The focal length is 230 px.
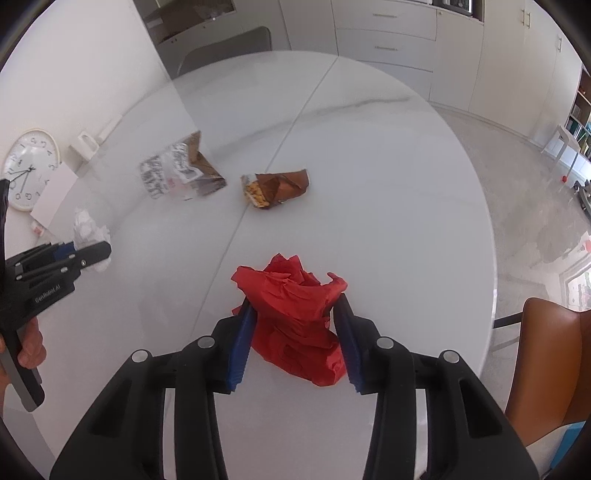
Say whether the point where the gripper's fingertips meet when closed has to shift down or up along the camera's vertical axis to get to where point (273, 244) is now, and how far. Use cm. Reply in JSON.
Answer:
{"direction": "up", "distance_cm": 3.6}

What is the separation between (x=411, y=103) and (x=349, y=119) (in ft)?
0.394

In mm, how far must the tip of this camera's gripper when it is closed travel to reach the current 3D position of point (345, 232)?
84

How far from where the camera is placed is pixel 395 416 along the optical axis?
0.041 metres

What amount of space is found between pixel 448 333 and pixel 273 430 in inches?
5.68

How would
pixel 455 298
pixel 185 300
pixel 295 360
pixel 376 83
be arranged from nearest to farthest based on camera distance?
pixel 295 360
pixel 455 298
pixel 185 300
pixel 376 83

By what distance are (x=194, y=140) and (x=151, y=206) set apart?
10.2 cm

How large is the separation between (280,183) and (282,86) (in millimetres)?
287

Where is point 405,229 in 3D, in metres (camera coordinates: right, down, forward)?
(0.093, -0.012, 0.177)

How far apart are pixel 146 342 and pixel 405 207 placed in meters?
0.273

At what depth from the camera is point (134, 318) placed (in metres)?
0.182

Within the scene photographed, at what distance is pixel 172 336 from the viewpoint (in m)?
0.168

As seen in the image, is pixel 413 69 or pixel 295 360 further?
pixel 413 69

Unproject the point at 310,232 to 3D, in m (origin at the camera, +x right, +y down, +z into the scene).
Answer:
(0.013, -0.009, 0.192)

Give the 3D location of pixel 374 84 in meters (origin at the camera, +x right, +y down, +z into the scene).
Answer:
(0.140, -0.279, 0.312)

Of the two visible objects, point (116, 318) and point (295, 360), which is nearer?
point (295, 360)

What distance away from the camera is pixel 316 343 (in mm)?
101

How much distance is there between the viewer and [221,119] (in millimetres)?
328

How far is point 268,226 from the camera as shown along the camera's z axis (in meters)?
0.203

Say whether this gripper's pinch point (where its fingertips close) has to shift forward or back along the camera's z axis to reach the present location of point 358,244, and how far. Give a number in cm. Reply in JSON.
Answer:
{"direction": "forward", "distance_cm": 5.0}

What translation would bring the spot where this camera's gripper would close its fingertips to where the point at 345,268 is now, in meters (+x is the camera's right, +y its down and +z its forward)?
(0.038, -0.017, 0.042)

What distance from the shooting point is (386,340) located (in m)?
0.072

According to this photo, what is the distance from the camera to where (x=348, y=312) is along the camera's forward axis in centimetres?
9.4

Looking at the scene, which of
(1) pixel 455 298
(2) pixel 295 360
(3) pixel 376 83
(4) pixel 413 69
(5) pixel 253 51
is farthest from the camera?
(4) pixel 413 69

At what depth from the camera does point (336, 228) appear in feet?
0.622

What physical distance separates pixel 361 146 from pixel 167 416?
0.334m

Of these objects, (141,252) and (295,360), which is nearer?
(295,360)
